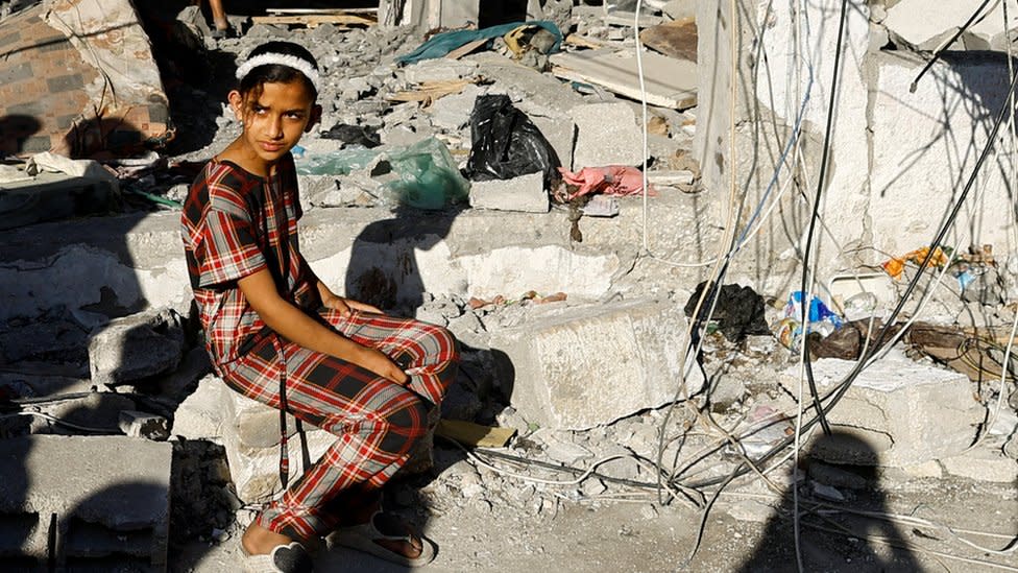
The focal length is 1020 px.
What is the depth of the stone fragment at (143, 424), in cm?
395.1
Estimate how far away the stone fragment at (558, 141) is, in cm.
616.0
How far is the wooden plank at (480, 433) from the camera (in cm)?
436.7
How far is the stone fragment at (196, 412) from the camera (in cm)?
401.6
